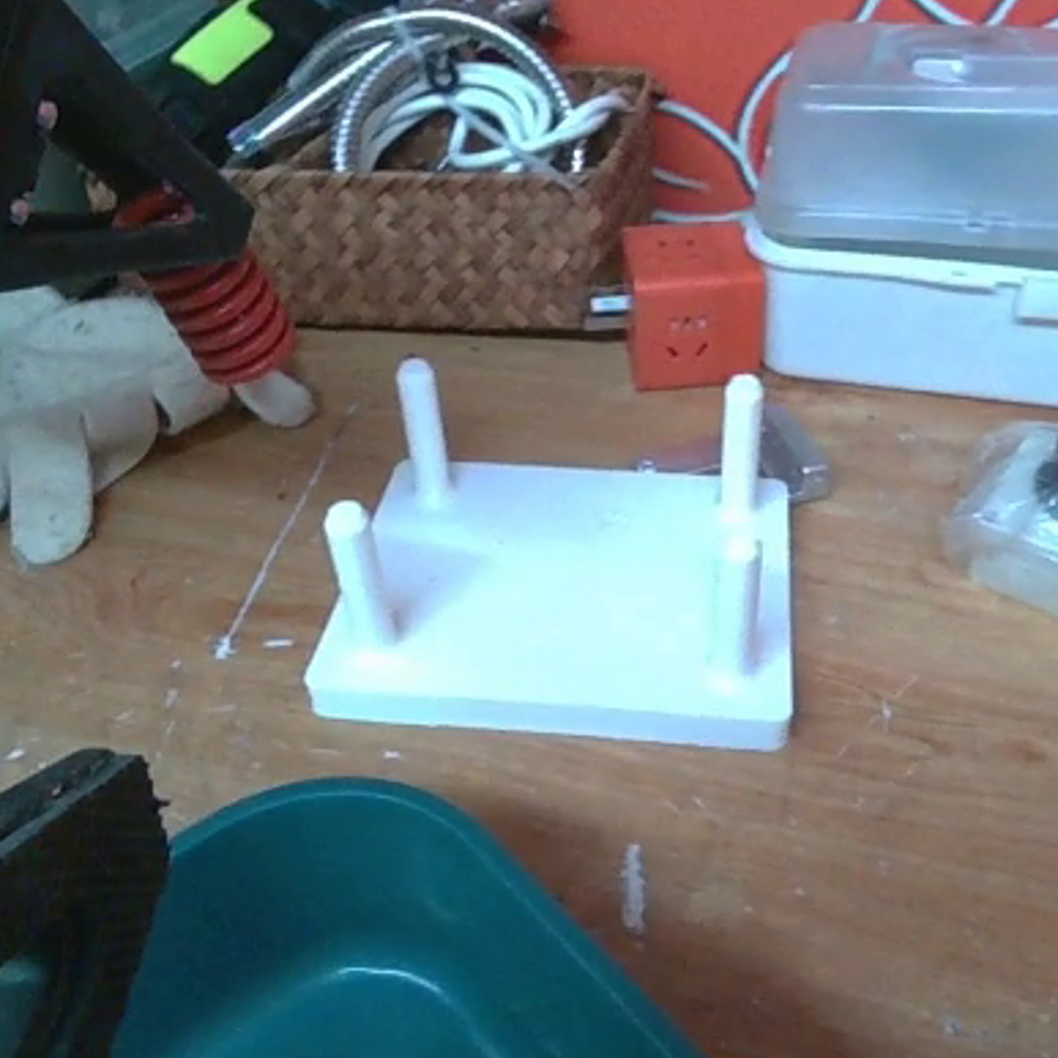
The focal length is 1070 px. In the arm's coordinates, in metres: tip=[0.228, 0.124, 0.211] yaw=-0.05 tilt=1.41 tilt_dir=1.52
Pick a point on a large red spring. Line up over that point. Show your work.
Large red spring: at (228, 313)
Spot straight below the gripper: below the picture
Gap right in the picture ≈ -0.117 m
Gap up in the picture ≈ 0.187 m
Picture right, in the arm's axes = (cos(yaw), sin(yaw)) = (cos(-0.05), sin(-0.05)) = (0.999, -0.050)
Picture up, in the arm's axes = (-sin(yaw), cos(yaw)) = (0.050, 0.999)
Move = gap right × picture right + gap up × picture up = -0.117 × (0.999, -0.050) + 0.187 × (0.050, 0.999) = (-0.108, 0.193) m
Target = tip + move = (0.228, 0.124) + (-0.108, 0.193) = (0.120, 0.317) m
Distance to move = √((-0.108)² + 0.193²) = 0.221 m
Lined up to begin with (within 0.02 m)? 0.221 ≥ 0.02, so no
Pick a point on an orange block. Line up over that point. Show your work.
Orange block: at (695, 277)
Spot straight below the gripper: below the picture
Gap right in the picture ≈ 0.014 m
Gap up in the picture ≈ 0.363 m
Picture right, in the arm's axes = (cos(yaw), sin(yaw)) = (cos(-0.05), sin(-0.05)) = (0.999, -0.050)
Picture up, in the arm's axes = (-sin(yaw), cos(yaw)) = (0.050, 0.999)
Move = gap right × picture right + gap up × picture up = 0.014 × (0.999, -0.050) + 0.363 × (0.050, 0.999) = (0.032, 0.362) m
Target = tip + move = (0.228, 0.124) + (0.032, 0.362) = (0.260, 0.486) m
Distance to move = √(0.032² + 0.362²) = 0.363 m
Lined up to begin with (within 0.02 m)? 0.363 ≥ 0.02, so no
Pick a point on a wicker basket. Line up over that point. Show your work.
Wicker basket: at (386, 250)
Spot straight below the gripper: below the picture
Gap right in the picture ≈ -0.133 m
Gap up in the picture ≈ 0.399 m
Picture right, in the arm's axes = (cos(yaw), sin(yaw)) = (cos(-0.05), sin(-0.05)) = (0.999, -0.050)
Picture up, in the arm's axes = (-sin(yaw), cos(yaw)) = (0.050, 0.999)
Move = gap right × picture right + gap up × picture up = -0.133 × (0.999, -0.050) + 0.399 × (0.050, 0.999) = (-0.113, 0.405) m
Target = tip + move = (0.228, 0.124) + (-0.113, 0.405) = (0.115, 0.529) m
Distance to move = √((-0.113)² + 0.405²) = 0.420 m
Lined up to begin with (within 0.02 m)? 0.420 ≥ 0.02, so no
